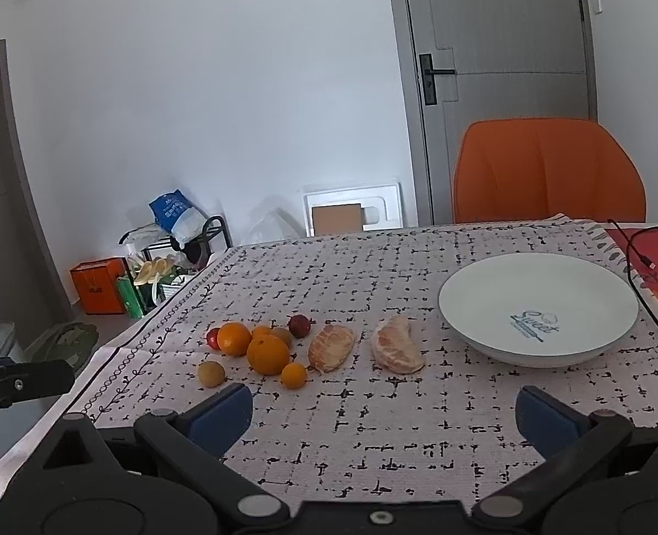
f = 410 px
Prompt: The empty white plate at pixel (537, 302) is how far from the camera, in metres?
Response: 0.41m.

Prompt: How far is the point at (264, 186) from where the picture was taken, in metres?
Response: 2.07m.

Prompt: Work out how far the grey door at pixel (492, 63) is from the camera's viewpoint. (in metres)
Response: 1.56m.

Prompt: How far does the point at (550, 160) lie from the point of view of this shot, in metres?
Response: 0.86m.

